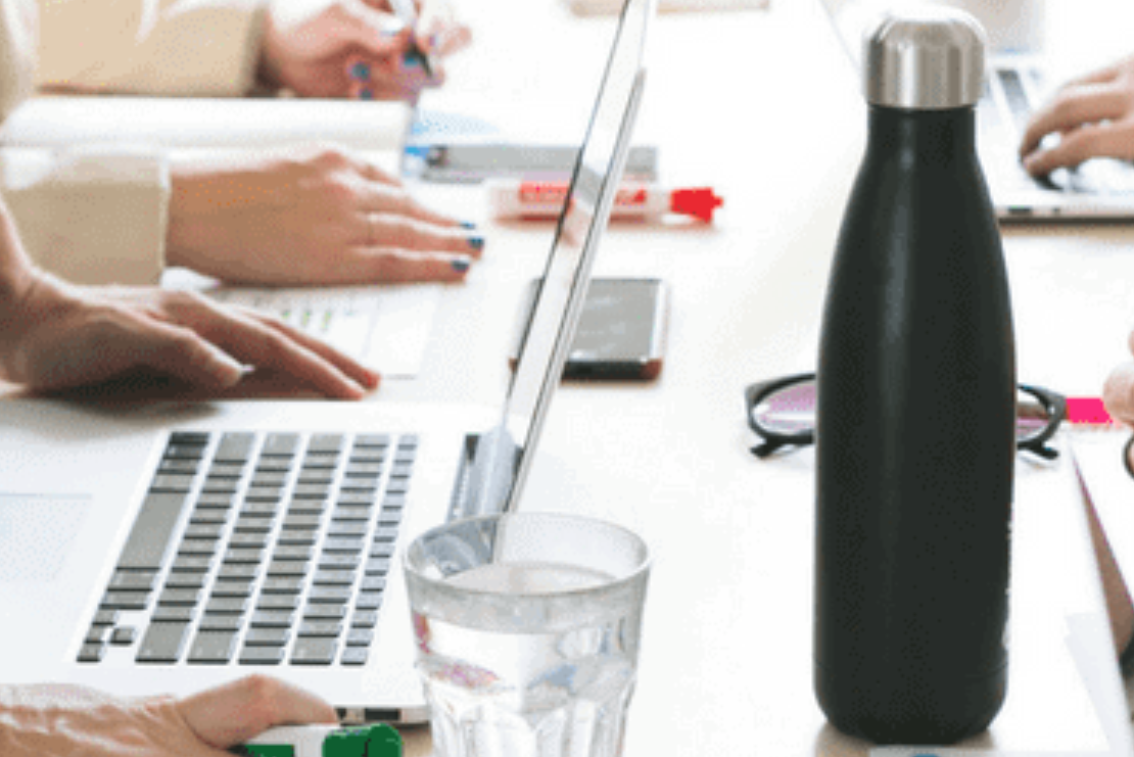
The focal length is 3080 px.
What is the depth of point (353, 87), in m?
1.794
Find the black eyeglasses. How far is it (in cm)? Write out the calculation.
Location: (804, 406)
Endpoints: (746, 412), (1061, 418)
Size in the image = sqrt((1061 - 746)**2 + (418 - 412)**2) = 315 px
True size ~ 13.2 cm
Depth = focal length * true size / size in the image = 3080 * 13.2 / 315 = 129.1 cm
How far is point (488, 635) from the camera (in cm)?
99.3
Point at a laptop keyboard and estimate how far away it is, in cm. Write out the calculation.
Location: (258, 550)
Endpoints: (84, 639), (415, 461)
Size in the image = sqrt((415 - 84)**2 + (639 - 461)**2) = 376 px
True size ~ 14.3 cm
Depth = focal length * true size / size in the image = 3080 * 14.3 / 376 = 117.1 cm
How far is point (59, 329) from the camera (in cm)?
134.0
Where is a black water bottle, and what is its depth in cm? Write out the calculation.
Location: (917, 409)
Endpoints: (905, 740), (924, 10)
Size in the image = sqrt((924 - 905)**2 + (740 - 10)**2) = 730 px
True size ~ 23.6 cm
Depth = focal length * true size / size in the image = 3080 * 23.6 / 730 = 99.6 cm
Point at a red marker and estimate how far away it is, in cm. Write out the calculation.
Location: (620, 206)
Endpoints: (485, 191), (724, 203)
Size in the image = sqrt((724 - 485)**2 + (203 - 191)**2) = 239 px
True size ~ 12.3 cm
Depth = focal length * true size / size in the image = 3080 * 12.3 / 239 = 158.5 cm
